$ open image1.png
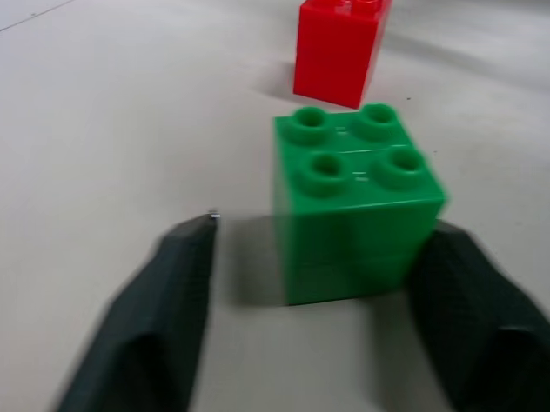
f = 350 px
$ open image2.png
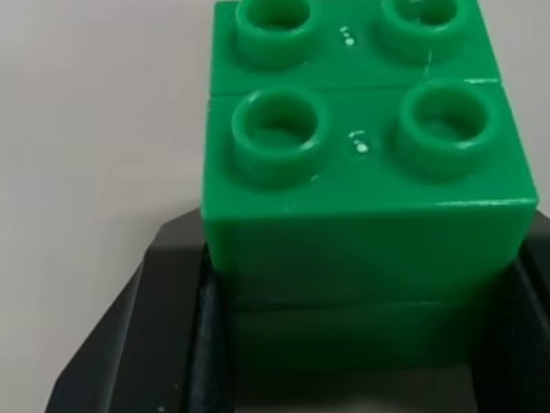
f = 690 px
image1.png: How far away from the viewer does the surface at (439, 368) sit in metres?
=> 0.075
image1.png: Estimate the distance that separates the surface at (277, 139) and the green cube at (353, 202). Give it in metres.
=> 0.029
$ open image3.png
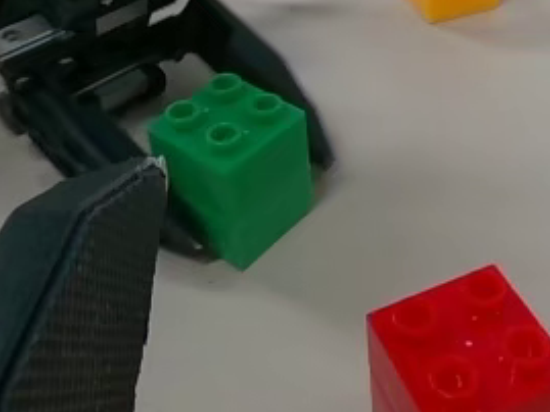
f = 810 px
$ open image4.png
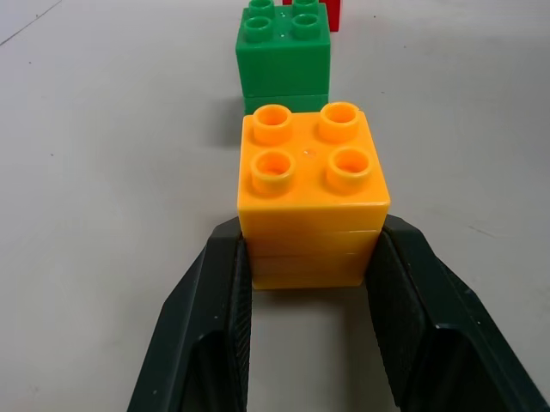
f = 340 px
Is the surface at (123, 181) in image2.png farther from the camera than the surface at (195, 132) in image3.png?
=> no
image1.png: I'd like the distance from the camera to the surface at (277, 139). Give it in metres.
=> 0.090
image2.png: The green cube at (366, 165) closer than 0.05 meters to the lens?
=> no
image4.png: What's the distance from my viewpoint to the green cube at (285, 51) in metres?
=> 0.100
